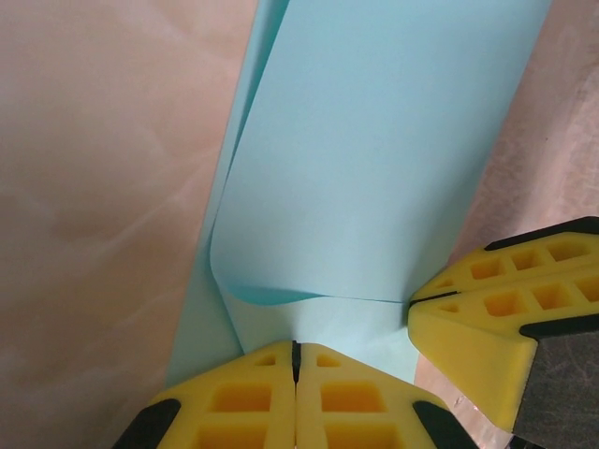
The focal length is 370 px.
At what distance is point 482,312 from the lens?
0.349 feet

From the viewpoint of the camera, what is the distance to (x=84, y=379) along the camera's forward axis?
0.209 ft

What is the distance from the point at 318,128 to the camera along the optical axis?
3.23 inches

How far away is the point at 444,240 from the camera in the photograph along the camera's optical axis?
0.134m

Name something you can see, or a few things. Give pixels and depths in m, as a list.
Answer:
- sheet (374, 140): 0.095 m

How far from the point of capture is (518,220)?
17.9cm

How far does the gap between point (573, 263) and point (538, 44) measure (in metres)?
0.089

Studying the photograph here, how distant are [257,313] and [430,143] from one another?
2.87 inches

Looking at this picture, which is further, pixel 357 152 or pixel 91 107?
pixel 357 152

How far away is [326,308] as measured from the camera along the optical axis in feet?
0.330

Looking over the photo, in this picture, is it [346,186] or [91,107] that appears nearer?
[91,107]

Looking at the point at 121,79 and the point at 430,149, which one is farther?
the point at 430,149

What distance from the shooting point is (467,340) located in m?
0.105

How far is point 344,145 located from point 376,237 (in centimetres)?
3.1

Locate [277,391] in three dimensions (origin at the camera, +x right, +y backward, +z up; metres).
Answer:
(-0.003, -0.067, -0.030)

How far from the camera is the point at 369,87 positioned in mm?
89

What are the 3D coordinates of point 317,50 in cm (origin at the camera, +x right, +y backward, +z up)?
(0.5, -7.6, 3.7)

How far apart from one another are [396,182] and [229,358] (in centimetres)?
6.5
